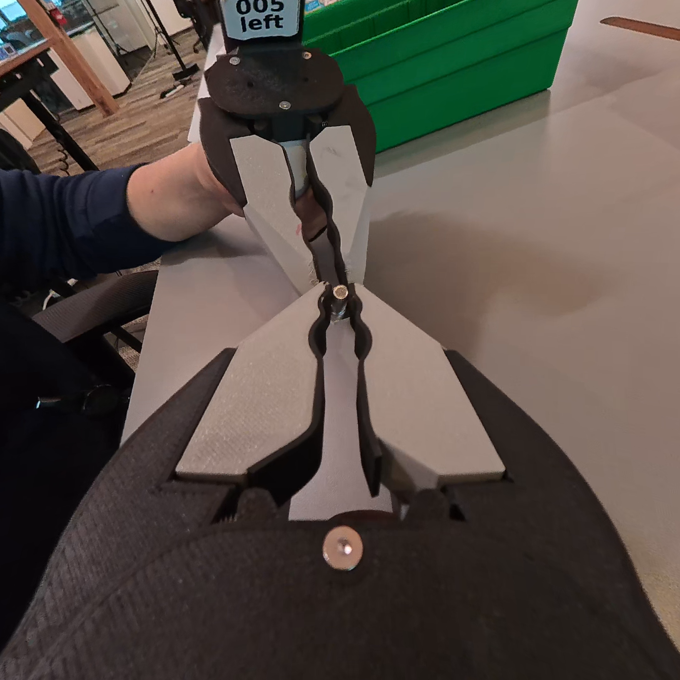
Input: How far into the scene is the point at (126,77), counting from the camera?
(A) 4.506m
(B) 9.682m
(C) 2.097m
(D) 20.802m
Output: A
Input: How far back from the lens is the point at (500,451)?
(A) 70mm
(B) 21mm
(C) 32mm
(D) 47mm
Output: A
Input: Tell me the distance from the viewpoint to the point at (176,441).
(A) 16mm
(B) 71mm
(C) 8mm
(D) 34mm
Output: B
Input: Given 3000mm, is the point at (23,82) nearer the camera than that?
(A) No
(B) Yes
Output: B
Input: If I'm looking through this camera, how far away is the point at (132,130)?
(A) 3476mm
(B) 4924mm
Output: A
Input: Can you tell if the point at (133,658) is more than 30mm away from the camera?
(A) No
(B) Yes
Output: B
